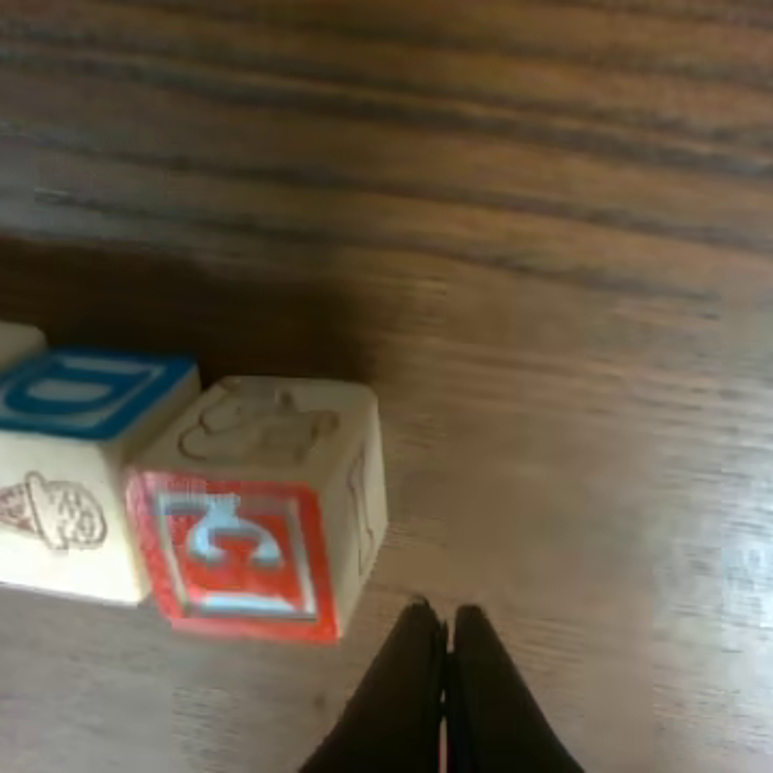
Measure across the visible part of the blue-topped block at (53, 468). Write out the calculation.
True size ≈ 3.9 cm
Edge pixels: (35, 589), (72, 349)
Size in pixels = √((72 − 35)² + (589 − 349)²) = 243 px
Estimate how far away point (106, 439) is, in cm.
9.5
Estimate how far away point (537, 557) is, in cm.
12.8
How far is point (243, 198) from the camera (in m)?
0.108
